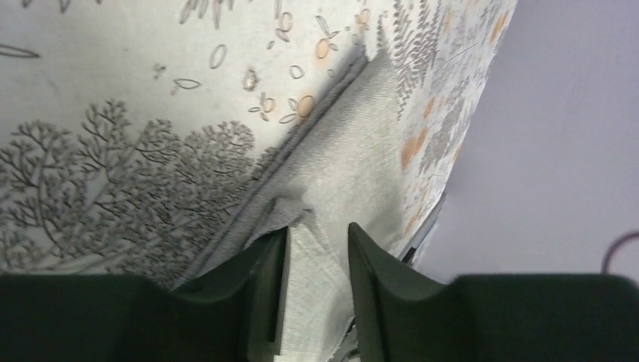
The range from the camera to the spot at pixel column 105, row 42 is 68 millimeters.
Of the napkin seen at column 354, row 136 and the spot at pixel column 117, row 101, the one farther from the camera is the napkin seen at column 354, row 136.
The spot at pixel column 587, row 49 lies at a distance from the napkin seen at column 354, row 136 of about 600 millimeters.
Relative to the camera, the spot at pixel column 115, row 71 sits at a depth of 71 millimeters.
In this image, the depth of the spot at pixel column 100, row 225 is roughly 83 millimeters.
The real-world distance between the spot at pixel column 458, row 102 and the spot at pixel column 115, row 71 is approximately 436 millimeters.
